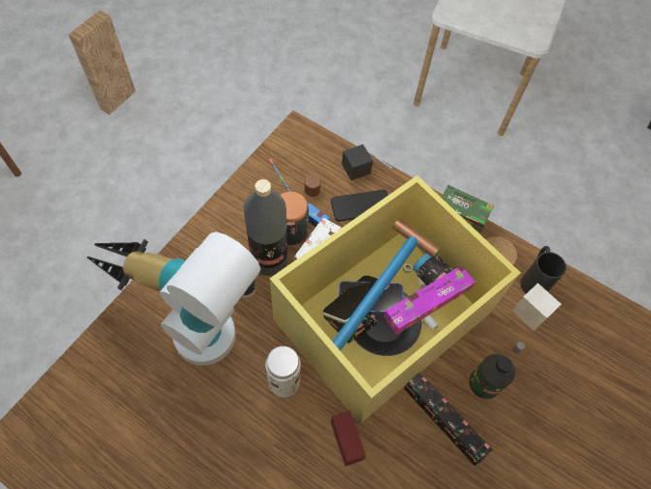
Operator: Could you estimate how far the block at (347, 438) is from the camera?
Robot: Around 1.16 m.
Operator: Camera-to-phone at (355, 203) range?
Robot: Around 1.49 m.
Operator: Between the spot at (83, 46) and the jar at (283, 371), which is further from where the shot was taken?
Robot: The spot at (83, 46).
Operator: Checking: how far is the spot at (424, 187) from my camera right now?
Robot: Around 1.26 m.
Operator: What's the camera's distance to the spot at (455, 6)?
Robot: Around 2.20 m.
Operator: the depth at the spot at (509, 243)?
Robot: Around 1.46 m.
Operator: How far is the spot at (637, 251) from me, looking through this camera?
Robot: Around 2.26 m.
